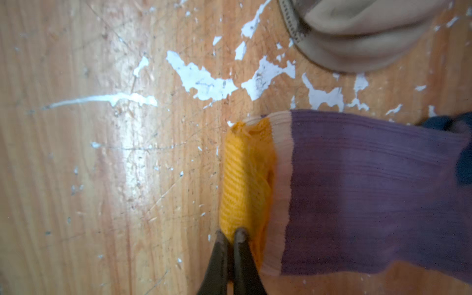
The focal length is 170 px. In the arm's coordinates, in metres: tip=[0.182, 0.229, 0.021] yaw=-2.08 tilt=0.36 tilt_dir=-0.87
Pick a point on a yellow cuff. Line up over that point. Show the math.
Yellow cuff: at (240, 178)
Going straight down, the gripper lands at: (227, 227)
Error right in the image ≈ 0.005 m
Error up in the image ≈ 0.034 m
Image right, in the arm's axes = (cos(yaw), sin(yaw)) = (cos(-2.08), sin(-2.08)) = (-0.487, -0.873)
Image up, in the arm's axes = (-sin(yaw), cos(yaw)) = (0.873, -0.487)
Move = error right · image right + error up · image up = 0.005 · (-0.487, -0.873) + 0.034 · (0.873, -0.487) = (0.027, -0.021) m
New position = tip + move = (0.182, 0.229) + (0.027, -0.021) = (0.209, 0.208) m
Distance to move = √(0.027² + (-0.021)²) = 0.034 m
Lined up before the move (within 0.02 m)? 0.034 ≥ 0.02, so no
